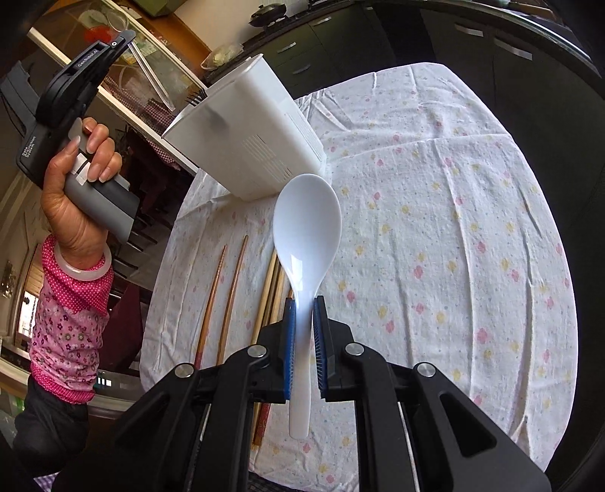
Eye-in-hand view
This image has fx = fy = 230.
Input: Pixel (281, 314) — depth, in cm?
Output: 22.1cm
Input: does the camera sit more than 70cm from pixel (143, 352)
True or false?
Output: false
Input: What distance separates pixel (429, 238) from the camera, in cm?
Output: 17.8cm
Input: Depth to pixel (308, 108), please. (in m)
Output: 0.382m
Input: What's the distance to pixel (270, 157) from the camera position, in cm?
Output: 24.1cm
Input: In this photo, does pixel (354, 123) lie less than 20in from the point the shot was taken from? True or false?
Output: true
